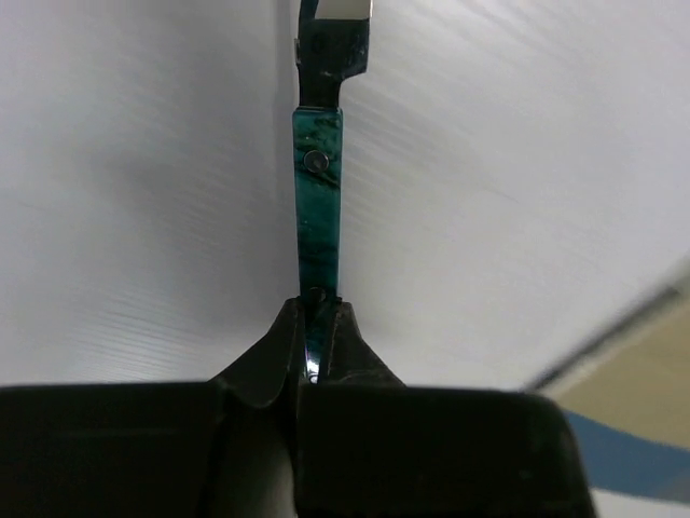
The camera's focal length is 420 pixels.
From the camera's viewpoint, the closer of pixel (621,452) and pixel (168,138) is pixel (168,138).
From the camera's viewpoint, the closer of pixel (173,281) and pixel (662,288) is pixel (173,281).
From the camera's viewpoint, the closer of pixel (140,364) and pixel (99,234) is pixel (99,234).
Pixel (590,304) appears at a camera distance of 17.5 cm.
